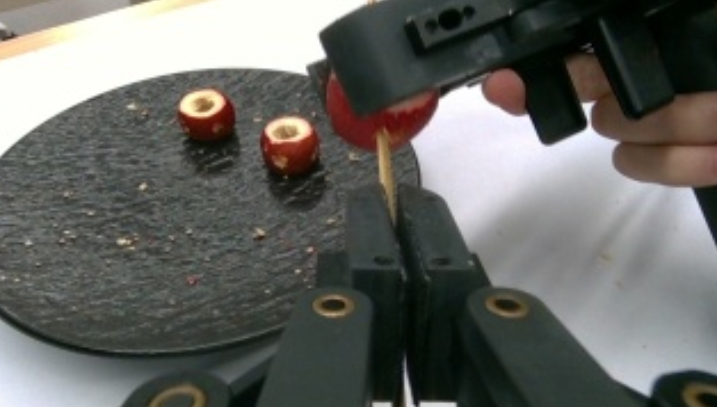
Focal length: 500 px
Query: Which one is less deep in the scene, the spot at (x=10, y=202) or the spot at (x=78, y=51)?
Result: The spot at (x=10, y=202).
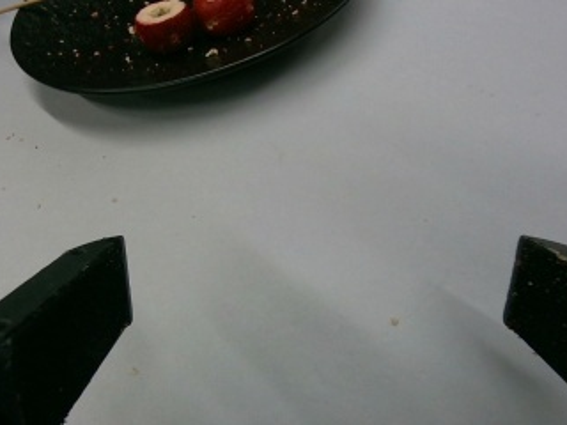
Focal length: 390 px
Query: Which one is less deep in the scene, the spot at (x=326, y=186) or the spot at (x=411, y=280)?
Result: The spot at (x=411, y=280).
